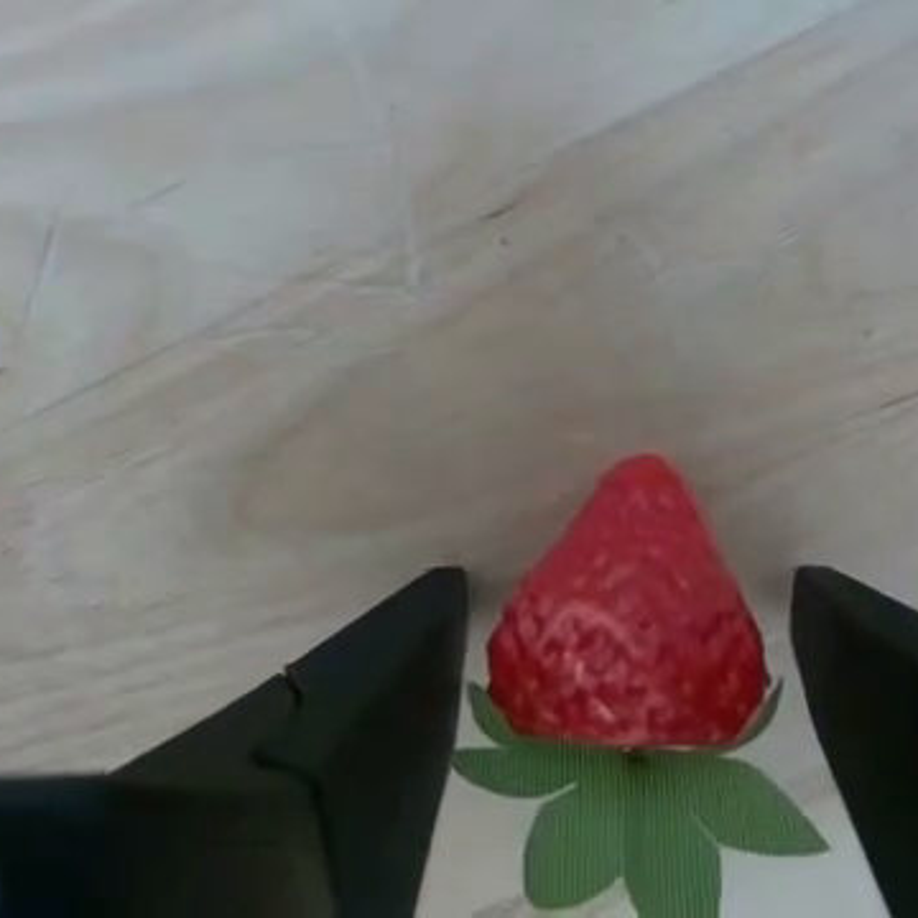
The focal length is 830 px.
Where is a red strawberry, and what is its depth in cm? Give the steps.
Position in the image: (623, 651)
Edge pixels: (490, 694), (730, 574)
Apparent size = √((730 − 490)² + (694 − 574)²) = 268 px
True size ≈ 3.2 cm
Depth = focal length × true size ÷ apparent size = 830 × 3.2 ÷ 268 = 9.9 cm
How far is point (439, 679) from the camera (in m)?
0.090
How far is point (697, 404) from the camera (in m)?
0.105
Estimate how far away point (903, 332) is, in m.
0.103
